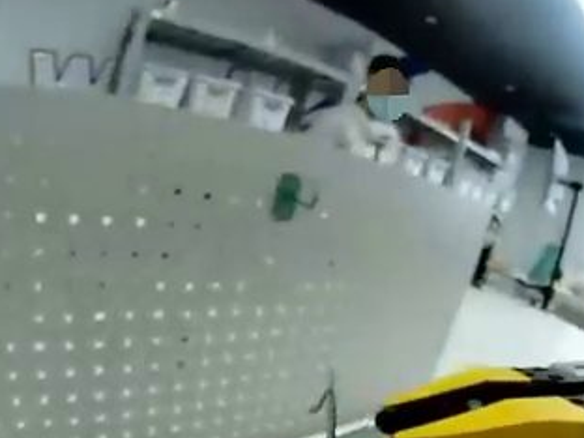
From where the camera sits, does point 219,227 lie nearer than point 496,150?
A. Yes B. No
A. Yes
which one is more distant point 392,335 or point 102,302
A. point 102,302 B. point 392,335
B. point 392,335
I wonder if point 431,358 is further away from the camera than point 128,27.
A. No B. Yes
A. No
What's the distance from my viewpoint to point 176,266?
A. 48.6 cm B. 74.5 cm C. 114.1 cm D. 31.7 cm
D. 31.7 cm
